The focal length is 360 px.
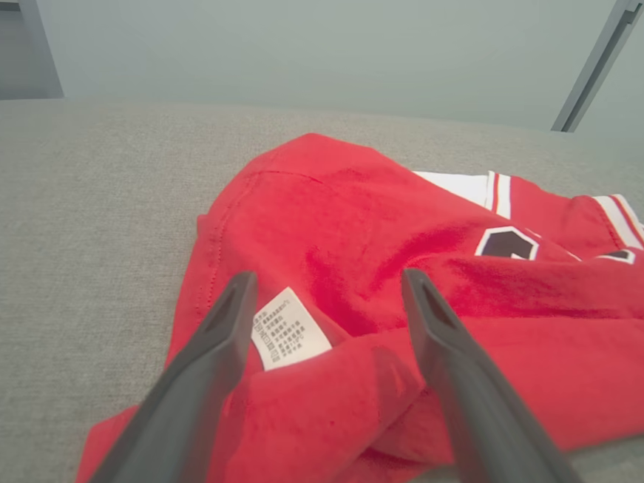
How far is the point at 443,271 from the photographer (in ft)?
0.516

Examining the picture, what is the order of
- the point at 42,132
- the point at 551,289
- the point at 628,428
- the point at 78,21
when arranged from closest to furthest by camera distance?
1. the point at 628,428
2. the point at 551,289
3. the point at 42,132
4. the point at 78,21

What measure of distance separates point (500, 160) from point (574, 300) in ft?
0.694

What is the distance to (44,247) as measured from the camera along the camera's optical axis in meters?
0.193

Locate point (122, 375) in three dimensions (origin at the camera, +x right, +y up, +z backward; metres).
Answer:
(-0.080, -0.054, -0.149)

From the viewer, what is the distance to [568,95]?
0.709 meters

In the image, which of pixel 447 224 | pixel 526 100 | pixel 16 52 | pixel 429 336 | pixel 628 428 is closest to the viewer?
pixel 429 336

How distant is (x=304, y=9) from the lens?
57.2 cm

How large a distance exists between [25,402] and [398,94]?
0.686 metres

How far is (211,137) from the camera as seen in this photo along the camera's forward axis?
303mm

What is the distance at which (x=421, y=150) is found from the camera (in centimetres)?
32.4

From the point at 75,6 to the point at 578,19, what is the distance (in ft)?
2.739

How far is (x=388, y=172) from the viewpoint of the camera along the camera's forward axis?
0.206 meters

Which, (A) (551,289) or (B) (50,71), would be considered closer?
(A) (551,289)

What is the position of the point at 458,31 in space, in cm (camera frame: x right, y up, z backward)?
(23.4, 36.2, -60.9)

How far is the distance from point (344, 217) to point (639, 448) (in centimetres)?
16.4

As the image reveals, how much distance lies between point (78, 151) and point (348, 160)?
206 mm

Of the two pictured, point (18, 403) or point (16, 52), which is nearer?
point (18, 403)

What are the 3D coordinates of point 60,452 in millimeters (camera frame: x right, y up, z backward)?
(-91, -74, -129)

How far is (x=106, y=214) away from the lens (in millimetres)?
215

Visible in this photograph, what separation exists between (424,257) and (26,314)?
180 mm

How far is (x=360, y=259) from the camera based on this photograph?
0.557 ft

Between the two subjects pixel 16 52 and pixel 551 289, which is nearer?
pixel 551 289
